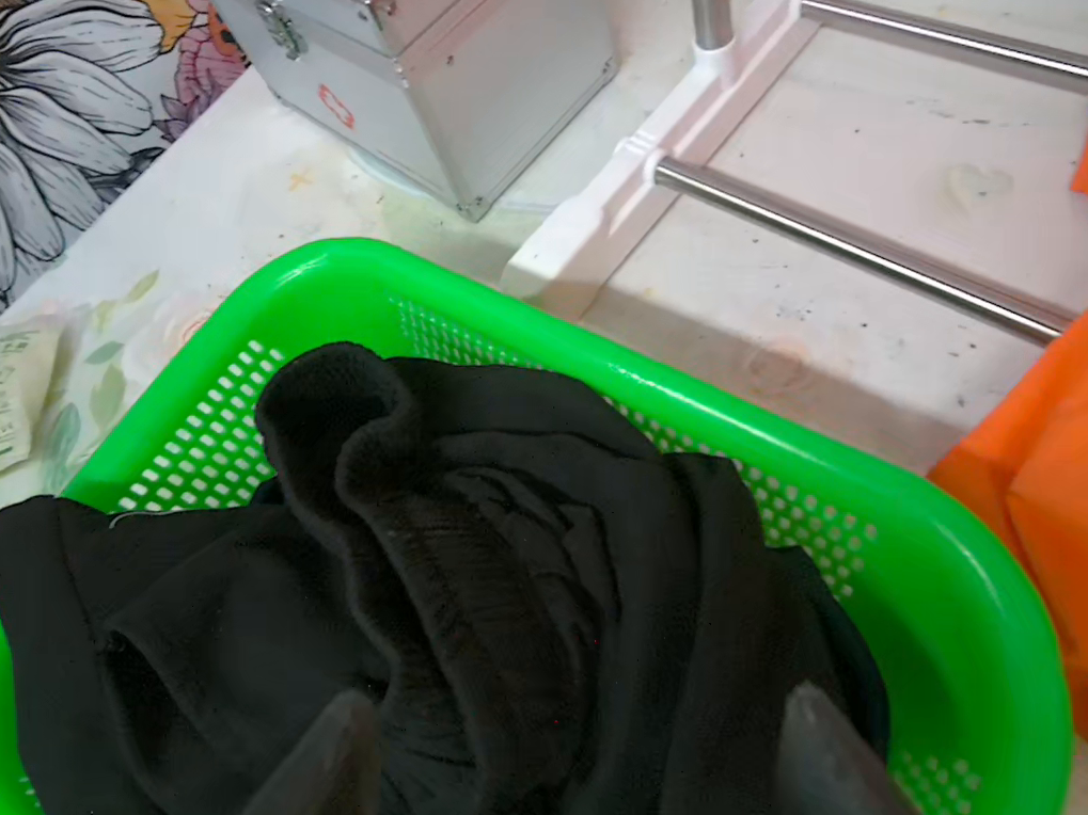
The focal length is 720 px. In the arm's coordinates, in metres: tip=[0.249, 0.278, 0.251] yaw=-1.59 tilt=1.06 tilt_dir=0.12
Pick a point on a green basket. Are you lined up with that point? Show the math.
Green basket: pixel (1000, 642)
Where the gripper would land if it went straight down: (685, 778)
Error right in the picture ≈ 0.095 m
Error up in the picture ≈ 0.034 m
Picture right, in the arm's axes = (cos(yaw), sin(yaw)) = (cos(-1.59), sin(-1.59)) = (-0.019, -1.000)
Picture up, in the arm's axes = (-sin(yaw), cos(yaw)) = (1.000, -0.019)
Move = error right * picture right + error up * picture up = 0.095 * (-0.019, -1.000) + 0.034 * (1.000, -0.019) = (0.032, -0.096) m
Target = tip + move = (0.249, 0.278) + (0.032, -0.096) = (0.281, 0.182) m
Distance to move = sqrt(0.032^2 + (-0.096)^2) = 0.101 m
Lined up (within 0.02 m)? 0.101 >= 0.02, so no
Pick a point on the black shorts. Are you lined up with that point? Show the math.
Black shorts: pixel (456, 533)
Where the gripper would land if it went straight down: (685, 778)
Error right in the picture ≈ -0.071 m
Error up in the picture ≈ 0.066 m
Picture right, in the arm's axes = (cos(yaw), sin(yaw)) = (cos(-1.59), sin(-1.59)) = (-0.019, -1.000)
Picture up, in the arm's axes = (-sin(yaw), cos(yaw)) = (1.000, -0.019)
Move = error right * picture right + error up * picture up = -0.071 * (-0.019, -1.000) + 0.066 * (1.000, -0.019) = (0.067, 0.070) m
Target = tip + move = (0.249, 0.278) + (0.067, 0.070) = (0.316, 0.348) m
Distance to move = sqrt(0.067^2 + 0.070^2) = 0.097 m
Lined up (within 0.02 m)? 0.097 >= 0.02, so no
